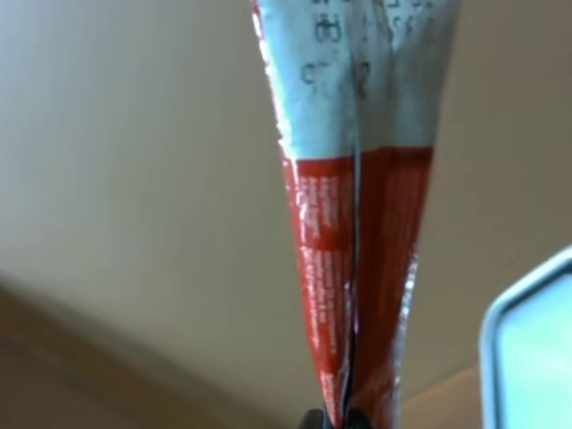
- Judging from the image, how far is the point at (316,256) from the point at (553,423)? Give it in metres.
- approx 0.154 meters
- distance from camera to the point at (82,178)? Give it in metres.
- About 0.558 meters.
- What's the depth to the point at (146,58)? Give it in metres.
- The point at (146,58) sits about 0.372 meters away.
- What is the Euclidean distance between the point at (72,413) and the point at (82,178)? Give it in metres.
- approx 0.531 meters
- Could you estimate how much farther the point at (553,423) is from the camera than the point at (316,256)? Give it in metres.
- 0.100 meters behind.
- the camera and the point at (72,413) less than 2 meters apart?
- yes
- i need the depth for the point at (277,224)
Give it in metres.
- Approximately 0.449 meters.
